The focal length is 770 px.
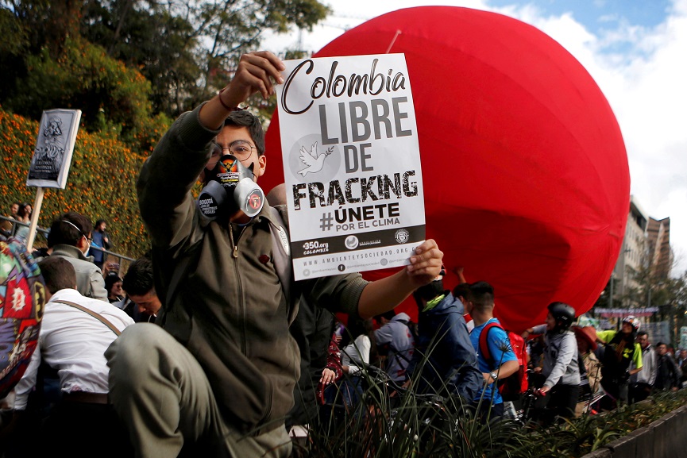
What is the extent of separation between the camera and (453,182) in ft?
22.9

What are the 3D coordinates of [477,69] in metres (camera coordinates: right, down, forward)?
(1.27, -1.51, 7.25)

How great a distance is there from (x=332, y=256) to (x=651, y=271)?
65.2m

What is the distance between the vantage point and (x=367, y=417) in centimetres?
324

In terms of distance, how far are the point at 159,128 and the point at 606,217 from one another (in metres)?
17.1

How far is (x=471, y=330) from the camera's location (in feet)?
21.7

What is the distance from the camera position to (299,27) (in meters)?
29.8

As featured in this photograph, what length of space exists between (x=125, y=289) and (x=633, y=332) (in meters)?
8.39

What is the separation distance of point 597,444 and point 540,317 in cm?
342

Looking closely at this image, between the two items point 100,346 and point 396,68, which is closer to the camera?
point 396,68

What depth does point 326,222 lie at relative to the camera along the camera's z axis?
8.48 ft

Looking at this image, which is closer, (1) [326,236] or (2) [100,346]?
(1) [326,236]

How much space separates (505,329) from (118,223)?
12.1m

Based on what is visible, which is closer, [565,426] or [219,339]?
[219,339]

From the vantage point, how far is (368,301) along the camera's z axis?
8.71 ft

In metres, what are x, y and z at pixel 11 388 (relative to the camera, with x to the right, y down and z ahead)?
(-1.09, 0.52, 2.52)

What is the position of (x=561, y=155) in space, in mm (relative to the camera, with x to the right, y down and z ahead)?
(2038, -682, 7164)

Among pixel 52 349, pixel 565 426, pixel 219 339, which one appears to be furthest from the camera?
pixel 565 426

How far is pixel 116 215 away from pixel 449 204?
1274 cm

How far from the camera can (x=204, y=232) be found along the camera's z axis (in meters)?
2.44

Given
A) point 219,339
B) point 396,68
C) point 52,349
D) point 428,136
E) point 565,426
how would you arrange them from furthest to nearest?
point 428,136, point 565,426, point 52,349, point 396,68, point 219,339

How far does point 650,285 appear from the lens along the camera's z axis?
2403 inches

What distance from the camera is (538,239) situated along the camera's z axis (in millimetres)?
7289
